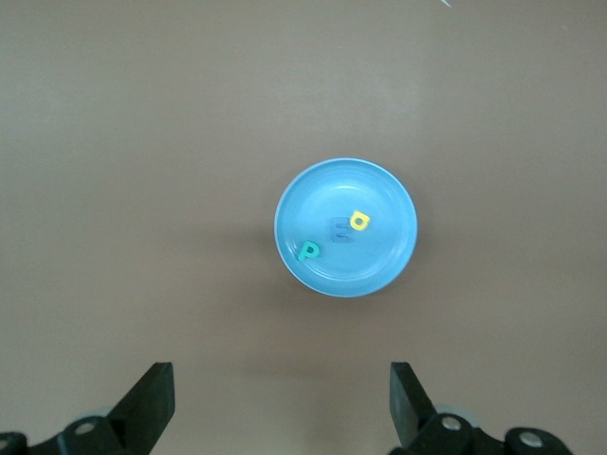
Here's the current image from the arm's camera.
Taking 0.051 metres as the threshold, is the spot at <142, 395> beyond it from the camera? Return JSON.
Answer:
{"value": true}
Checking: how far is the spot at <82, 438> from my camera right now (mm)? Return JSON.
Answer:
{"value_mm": 99}
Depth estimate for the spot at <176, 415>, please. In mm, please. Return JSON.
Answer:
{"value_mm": 619}
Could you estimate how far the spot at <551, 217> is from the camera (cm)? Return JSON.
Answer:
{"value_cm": 51.0}
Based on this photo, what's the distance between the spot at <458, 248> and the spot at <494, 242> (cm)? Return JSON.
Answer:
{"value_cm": 5.1}
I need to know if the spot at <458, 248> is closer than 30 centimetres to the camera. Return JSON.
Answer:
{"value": false}
